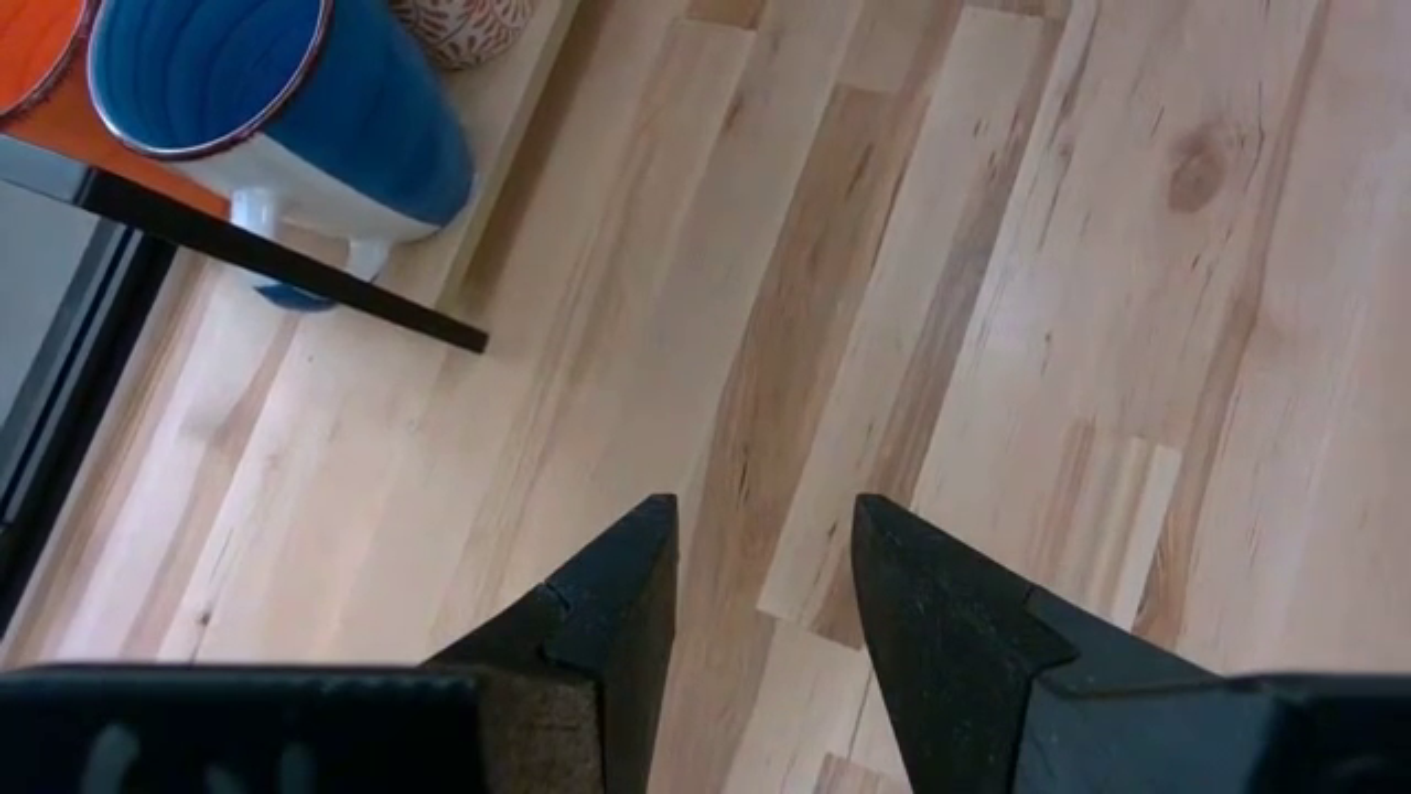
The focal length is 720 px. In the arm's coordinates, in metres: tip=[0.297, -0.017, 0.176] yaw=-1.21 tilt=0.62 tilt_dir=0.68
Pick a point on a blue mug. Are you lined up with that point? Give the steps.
Blue mug: pixel (289, 111)
Going straight down, the gripper lands at: (840, 557)
Offset right in the picture ≈ -0.141 m
Offset up in the picture ≈ 0.121 m
Picture right, in the arm's axes = (cos(yaw), sin(yaw)) = (cos(-1.21), sin(-1.21)) = (0.353, -0.936)
Picture up, in the arm's axes = (-sin(yaw), cos(yaw)) = (0.936, 0.353)
Move = offset right * picture right + offset up * picture up = -0.141 * (0.353, -0.936) + 0.121 * (0.936, 0.353) = (0.063, 0.175) m
Goal = tip + move = (0.297, -0.017) + (0.063, 0.175) = (0.360, 0.158) m
Distance to move = sqrt(0.063^2 + 0.175^2) = 0.186 m
Lined up (within 0.02 m)? 0.186 >= 0.02, so no
